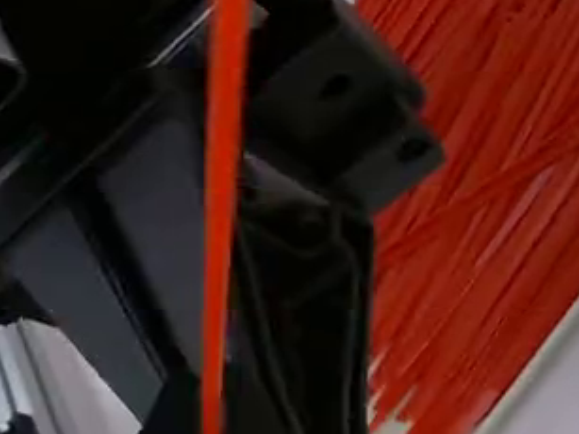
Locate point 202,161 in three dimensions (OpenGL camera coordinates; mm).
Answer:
(-14, 9, -122)

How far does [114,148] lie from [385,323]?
32.8cm

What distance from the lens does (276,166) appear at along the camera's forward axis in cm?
14.4

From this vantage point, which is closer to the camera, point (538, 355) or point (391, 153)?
point (391, 153)

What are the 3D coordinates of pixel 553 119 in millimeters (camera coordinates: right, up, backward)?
(138, 52, -402)

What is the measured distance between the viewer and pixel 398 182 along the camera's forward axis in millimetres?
167

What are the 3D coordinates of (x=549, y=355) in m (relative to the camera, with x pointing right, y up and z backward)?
(0.123, -0.065, -0.379)

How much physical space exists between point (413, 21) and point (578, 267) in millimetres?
196

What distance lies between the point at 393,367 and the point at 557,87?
6.89 inches

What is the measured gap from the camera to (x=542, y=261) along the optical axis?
0.388 m

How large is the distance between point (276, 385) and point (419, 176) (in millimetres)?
68

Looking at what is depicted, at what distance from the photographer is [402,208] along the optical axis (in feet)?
1.484

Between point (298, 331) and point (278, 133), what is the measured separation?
4.0 centimetres

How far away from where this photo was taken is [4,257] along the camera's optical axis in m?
0.139

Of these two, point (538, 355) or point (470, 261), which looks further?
point (470, 261)

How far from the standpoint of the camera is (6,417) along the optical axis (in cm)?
62.1

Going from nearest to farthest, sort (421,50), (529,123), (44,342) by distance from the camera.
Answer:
(529,123) → (421,50) → (44,342)

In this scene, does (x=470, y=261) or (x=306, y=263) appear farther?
(x=470, y=261)

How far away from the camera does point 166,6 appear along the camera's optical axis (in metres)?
0.134

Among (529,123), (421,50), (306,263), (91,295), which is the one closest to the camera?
(91,295)

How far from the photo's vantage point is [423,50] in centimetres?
47.8

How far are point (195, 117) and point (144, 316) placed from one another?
0.111ft

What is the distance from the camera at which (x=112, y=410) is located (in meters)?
0.585
